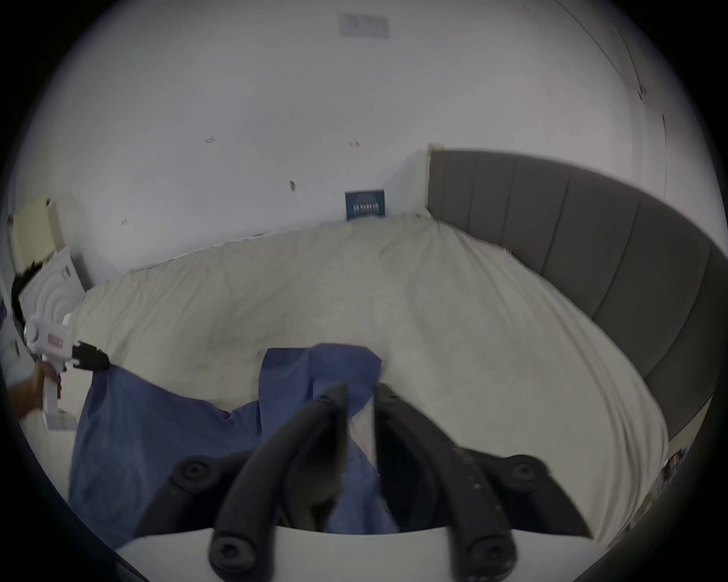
[INFO] depth reading for the spot at pixel (252, 224) (millimetres): 841
[INFO] depth reading for the spot at pixel (206, 220) (millimetres): 766
[INFO] depth reading for the spot at pixel (251, 424) (millimetres): 197
[INFO] depth reading for the spot at pixel (211, 394) (millimetres): 236
[INFO] depth reading for the spot at pixel (523, 448) (millimetres): 155
